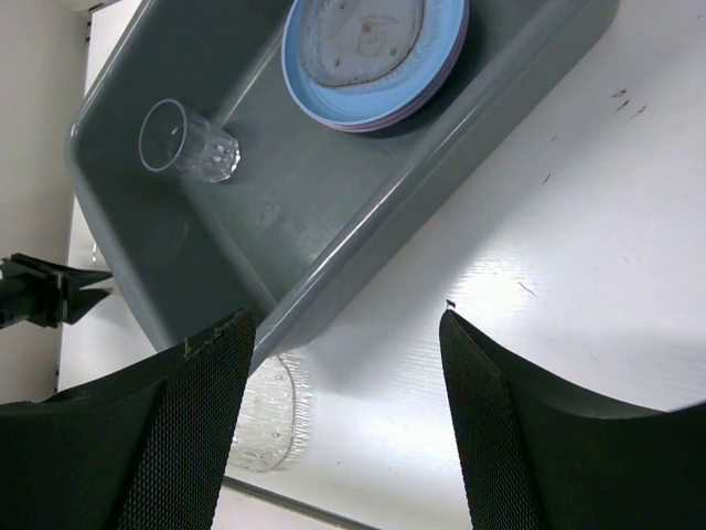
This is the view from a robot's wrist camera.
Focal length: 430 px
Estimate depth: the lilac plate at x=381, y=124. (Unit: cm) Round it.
Roughly 42 cm from the viewpoint.
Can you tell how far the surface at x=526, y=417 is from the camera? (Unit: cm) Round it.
Approximately 7 cm.
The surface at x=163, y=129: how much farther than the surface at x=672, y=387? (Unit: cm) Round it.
My estimate is 20 cm.
